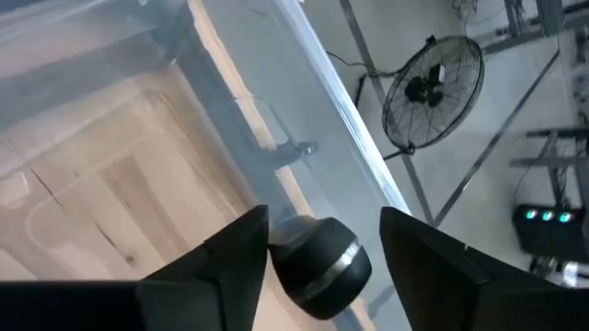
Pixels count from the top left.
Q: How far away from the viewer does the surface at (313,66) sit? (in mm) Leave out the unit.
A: 138
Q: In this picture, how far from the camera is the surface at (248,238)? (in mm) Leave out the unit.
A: 76
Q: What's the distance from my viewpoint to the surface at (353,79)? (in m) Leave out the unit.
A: 1.581
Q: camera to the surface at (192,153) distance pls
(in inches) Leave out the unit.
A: 9.9
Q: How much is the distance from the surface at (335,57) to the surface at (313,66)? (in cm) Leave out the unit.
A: 147.4
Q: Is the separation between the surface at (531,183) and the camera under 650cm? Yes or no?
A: yes
